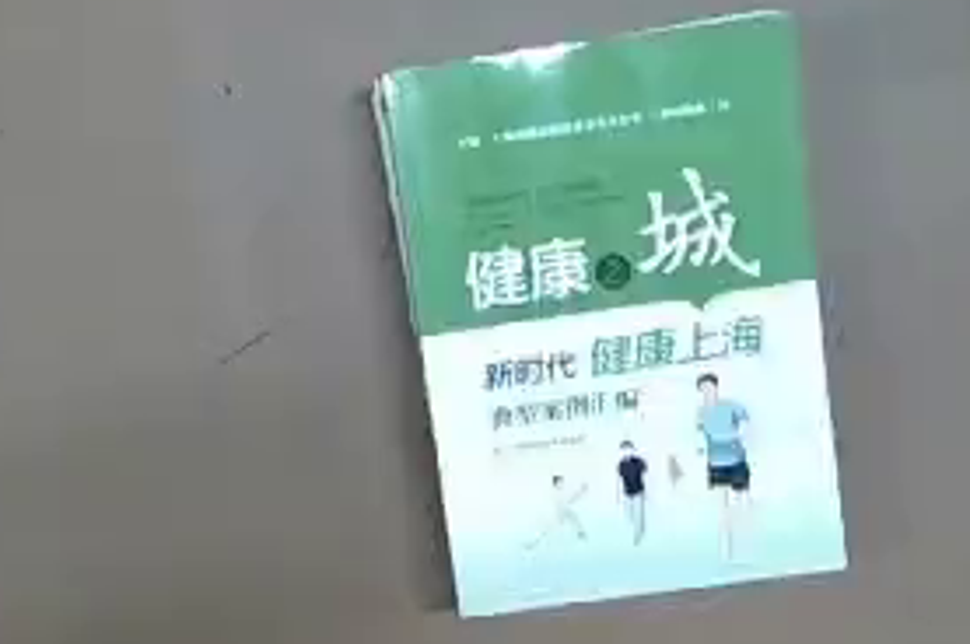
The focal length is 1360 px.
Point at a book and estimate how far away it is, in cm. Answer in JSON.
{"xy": [600, 194], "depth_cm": 57.4}
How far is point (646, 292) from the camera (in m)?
0.582
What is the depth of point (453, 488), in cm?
59.6
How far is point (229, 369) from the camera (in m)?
0.625
